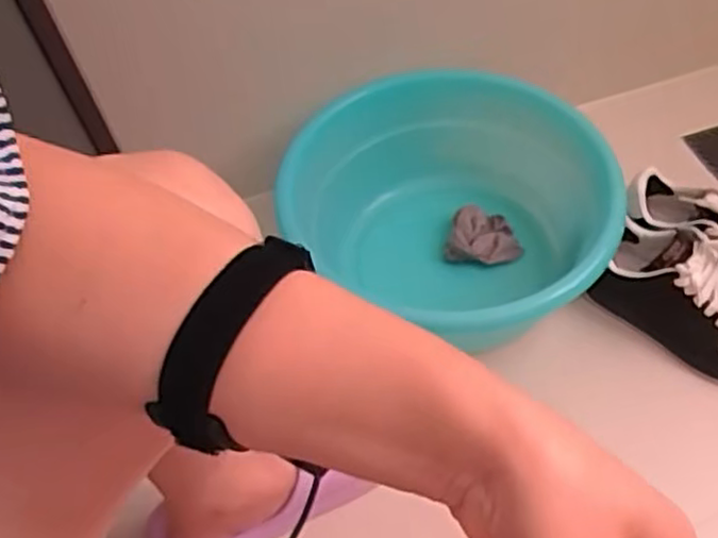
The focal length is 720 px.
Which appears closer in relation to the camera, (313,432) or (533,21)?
(313,432)

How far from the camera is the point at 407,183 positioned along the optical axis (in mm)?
936

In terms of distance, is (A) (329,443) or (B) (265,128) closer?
(A) (329,443)

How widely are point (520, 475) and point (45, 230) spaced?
187mm

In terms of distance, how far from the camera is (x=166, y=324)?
27.7 centimetres

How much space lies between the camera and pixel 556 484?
24.1cm

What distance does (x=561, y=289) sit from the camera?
0.676 m

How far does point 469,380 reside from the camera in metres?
0.257

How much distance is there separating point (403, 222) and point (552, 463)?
722 millimetres

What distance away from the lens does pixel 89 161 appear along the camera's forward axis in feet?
1.007

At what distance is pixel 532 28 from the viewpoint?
1.248m

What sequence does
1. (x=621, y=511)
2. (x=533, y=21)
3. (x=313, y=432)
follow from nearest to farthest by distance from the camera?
(x=621, y=511) < (x=313, y=432) < (x=533, y=21)

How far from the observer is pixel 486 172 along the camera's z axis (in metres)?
0.913

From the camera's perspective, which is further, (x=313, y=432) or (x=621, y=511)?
(x=313, y=432)

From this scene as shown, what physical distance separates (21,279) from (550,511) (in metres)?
0.199

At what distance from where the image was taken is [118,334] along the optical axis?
0.278 m

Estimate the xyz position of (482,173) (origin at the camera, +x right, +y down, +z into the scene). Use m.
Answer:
(0.164, -0.124, 0.917)

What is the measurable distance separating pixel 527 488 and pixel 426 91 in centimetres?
70.1

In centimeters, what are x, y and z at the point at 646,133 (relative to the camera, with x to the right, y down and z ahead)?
(45.1, -21.2, 105.8)

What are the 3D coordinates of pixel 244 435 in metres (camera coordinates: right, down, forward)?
(-0.041, 0.062, 0.284)

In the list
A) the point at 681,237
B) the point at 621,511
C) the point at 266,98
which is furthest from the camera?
the point at 266,98

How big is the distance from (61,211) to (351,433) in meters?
0.131

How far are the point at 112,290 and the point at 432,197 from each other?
705 mm
